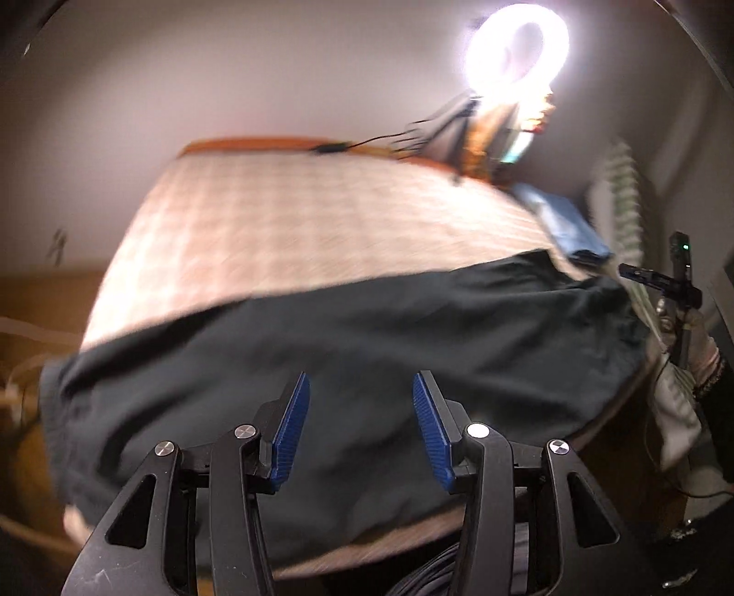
In camera coordinates, the dark grey-black fabric pants at (367, 339) has a depth of 21.9 cm.
The camera's distance to the folded light-blue cloth at (567, 225) is greater than its distance to point (145, 426) by 36.3 cm.
Along the camera's viewing axis, point (379, 527) is 13.4 cm out.
The real-world distance between the folded light-blue cloth at (567, 225) and point (501, 329) is approximately 44.9 cm.
From where the picture was taken, point (391, 402) is about 19.0 cm away.
Between point (501, 329) and point (460, 415), the greater distance from the camera belongs to point (501, 329).
Point (419, 457) sits 17.2 cm from the camera.
